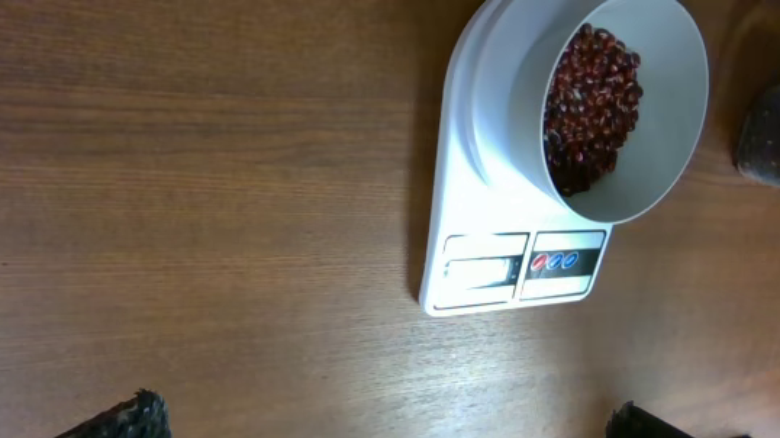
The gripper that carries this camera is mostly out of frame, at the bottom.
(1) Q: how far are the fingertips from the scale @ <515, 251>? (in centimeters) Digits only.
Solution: 25.4
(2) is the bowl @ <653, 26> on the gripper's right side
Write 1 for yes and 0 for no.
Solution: 1
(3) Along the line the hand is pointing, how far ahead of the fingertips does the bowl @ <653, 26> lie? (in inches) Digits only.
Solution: 8.6
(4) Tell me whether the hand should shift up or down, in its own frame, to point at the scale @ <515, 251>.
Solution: down
